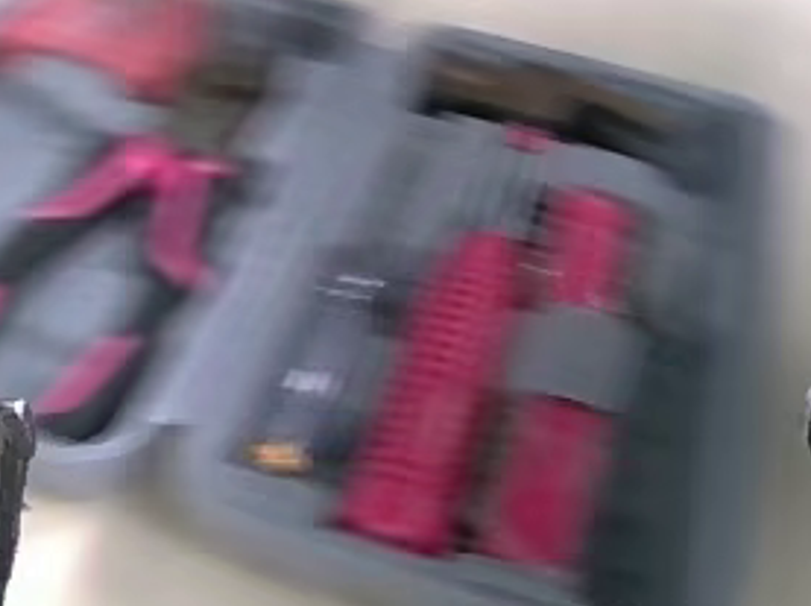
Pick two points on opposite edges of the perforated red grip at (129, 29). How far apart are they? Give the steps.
Real size ≈ 6.2 cm
Opposite edges: (8, 3), (208, 46)
Size in pixels = sqrt((208 - 8)^2 + (46 - 3)^2) = 205 px
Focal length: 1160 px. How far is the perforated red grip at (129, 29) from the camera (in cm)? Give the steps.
Depth = focal length * real size / size in pixels = 1160 * 6.2 / 205 = 35.1 cm
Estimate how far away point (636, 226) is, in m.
0.309
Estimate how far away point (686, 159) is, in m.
0.339
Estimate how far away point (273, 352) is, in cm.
26.9
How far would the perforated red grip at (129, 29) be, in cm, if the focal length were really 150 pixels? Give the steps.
Depth = focal length * real size / size in pixels = 150 * 6.2 / 205 = 4.5 cm
